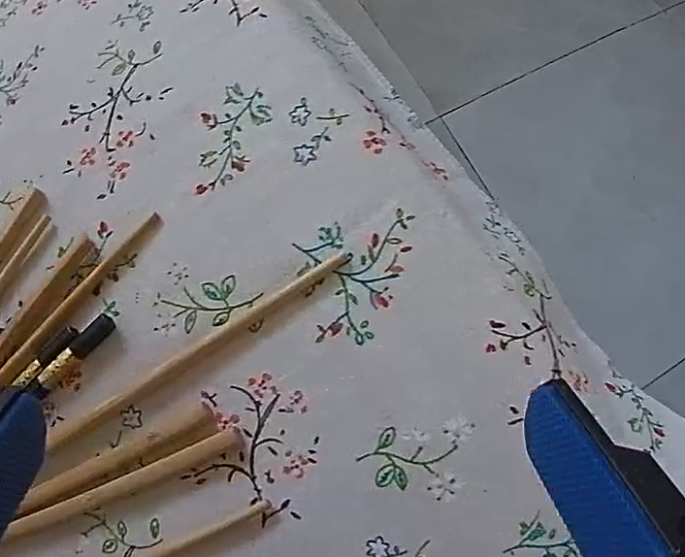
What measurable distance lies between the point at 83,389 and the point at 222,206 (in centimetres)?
9.7

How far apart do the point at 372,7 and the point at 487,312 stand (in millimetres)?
463

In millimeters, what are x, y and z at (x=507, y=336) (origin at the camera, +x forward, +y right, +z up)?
(215, 61, -22)

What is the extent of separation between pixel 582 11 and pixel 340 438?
1.765ft

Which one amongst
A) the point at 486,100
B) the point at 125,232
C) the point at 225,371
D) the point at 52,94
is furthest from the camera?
the point at 486,100

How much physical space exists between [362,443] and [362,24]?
480 millimetres

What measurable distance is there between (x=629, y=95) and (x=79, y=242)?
510 mm

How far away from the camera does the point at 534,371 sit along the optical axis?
211 mm

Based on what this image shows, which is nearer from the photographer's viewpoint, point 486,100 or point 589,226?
point 589,226

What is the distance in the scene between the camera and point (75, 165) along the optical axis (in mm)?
258

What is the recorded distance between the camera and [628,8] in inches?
21.43

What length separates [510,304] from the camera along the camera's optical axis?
220mm

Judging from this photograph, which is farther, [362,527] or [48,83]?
[48,83]

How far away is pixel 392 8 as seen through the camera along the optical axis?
0.573 meters

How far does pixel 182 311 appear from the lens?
233 mm

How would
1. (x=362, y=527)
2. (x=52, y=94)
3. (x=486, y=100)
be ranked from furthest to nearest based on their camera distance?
1. (x=486, y=100)
2. (x=52, y=94)
3. (x=362, y=527)

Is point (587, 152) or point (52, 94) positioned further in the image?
point (587, 152)

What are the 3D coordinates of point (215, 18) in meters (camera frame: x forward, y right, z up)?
(0.270, -0.061, 0.127)

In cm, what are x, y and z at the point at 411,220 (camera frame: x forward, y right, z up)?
(23.0, 2.7, 2.2)

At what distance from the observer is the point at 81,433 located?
22.3 cm

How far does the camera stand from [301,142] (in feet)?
0.806

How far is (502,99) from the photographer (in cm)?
53.2

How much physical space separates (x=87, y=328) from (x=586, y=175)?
441 mm
